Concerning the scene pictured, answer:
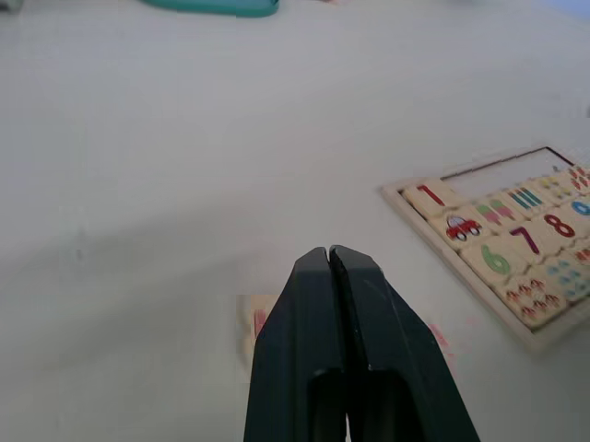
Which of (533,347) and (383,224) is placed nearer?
(533,347)

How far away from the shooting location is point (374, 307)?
7.0 centimetres

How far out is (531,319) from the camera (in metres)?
0.188

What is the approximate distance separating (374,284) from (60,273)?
0.156 meters

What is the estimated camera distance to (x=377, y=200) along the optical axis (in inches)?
9.40

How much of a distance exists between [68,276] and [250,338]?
0.293ft

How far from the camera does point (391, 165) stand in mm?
268

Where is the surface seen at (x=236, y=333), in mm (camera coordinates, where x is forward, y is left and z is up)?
(160, 26, -50)

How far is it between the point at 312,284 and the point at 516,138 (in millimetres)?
335

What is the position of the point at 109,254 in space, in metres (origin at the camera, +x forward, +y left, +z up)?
(0.178, 0.092, -0.016)

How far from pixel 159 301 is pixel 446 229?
0.169 metres

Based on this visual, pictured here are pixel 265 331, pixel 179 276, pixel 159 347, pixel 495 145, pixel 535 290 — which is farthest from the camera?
pixel 495 145

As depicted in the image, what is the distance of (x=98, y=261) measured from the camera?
17.4cm

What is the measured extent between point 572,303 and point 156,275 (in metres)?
0.225

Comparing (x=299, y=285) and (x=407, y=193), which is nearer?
(x=299, y=285)

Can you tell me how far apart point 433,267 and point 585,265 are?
0.102 meters

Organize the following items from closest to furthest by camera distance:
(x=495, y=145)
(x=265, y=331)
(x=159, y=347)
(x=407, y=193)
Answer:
(x=265, y=331) < (x=159, y=347) < (x=407, y=193) < (x=495, y=145)

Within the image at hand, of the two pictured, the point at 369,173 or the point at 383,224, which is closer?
the point at 383,224

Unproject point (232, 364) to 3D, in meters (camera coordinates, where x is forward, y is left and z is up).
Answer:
(0.151, 0.026, -0.060)

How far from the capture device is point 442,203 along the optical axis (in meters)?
0.241

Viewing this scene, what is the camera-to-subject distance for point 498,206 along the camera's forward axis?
248 millimetres

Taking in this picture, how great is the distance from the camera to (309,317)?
67mm

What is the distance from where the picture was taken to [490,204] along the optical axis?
0.248 meters
